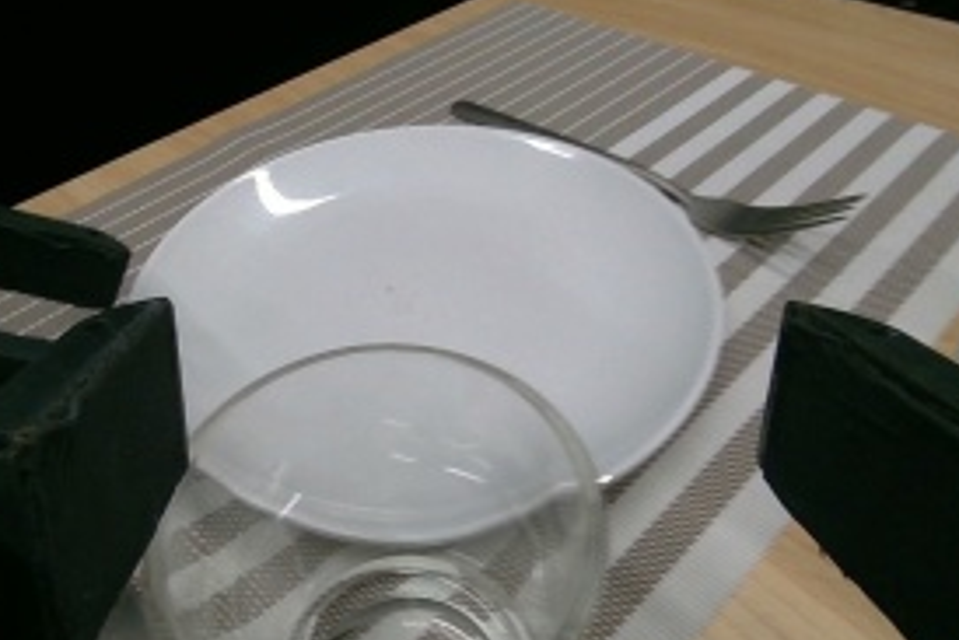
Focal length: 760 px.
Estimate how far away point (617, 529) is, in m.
0.208
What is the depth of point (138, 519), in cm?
8.4
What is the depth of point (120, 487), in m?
0.081
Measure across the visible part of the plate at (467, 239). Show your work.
Actual size ≈ 20.1 cm
Edge pixels: (153, 254), (722, 326)
Apparent size = √((722 − 153)² + (326 − 254)²) = 574 px
